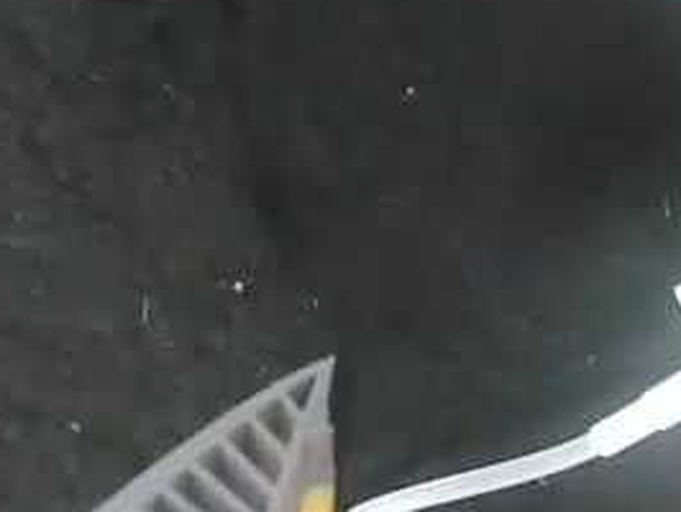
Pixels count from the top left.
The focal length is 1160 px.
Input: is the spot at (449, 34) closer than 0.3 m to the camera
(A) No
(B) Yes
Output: B
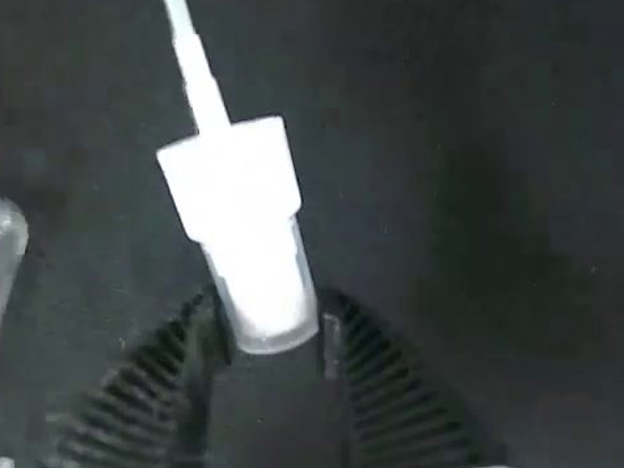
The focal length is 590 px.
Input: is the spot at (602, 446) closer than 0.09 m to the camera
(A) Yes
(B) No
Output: B
